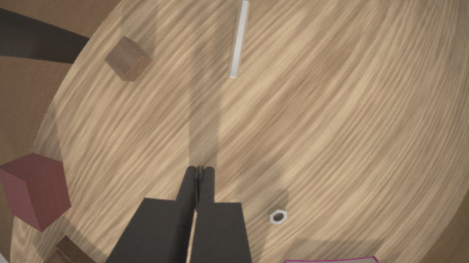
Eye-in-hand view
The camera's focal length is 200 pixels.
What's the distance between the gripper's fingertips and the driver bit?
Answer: around 9.2 centimeters
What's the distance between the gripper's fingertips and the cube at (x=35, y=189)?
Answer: around 12.5 centimeters
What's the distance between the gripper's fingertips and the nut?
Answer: around 6.7 centimeters
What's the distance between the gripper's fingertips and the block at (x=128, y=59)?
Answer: around 8.7 centimeters
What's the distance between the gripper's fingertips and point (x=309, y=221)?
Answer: around 9.8 centimeters
